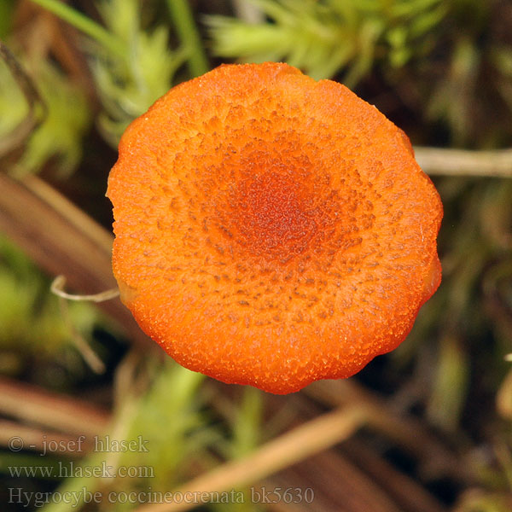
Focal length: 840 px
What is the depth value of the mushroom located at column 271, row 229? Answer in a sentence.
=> The depth of the mushroom located at column 271, row 229 is 4 cm.
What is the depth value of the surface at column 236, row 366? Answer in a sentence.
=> The depth of the surface at column 236, row 366 is 4 cm.
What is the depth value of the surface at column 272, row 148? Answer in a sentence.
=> The depth of the surface at column 272, row 148 is 4 cm.
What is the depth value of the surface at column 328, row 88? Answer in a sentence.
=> The depth of the surface at column 328, row 88 is 4 cm.
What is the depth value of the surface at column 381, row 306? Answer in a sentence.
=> The depth of the surface at column 381, row 306 is 4 cm.
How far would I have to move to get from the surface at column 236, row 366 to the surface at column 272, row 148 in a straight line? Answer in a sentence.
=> A string stretched from the surface at column 236, row 366 to the surface at column 272, row 148 would measure 1 cm.
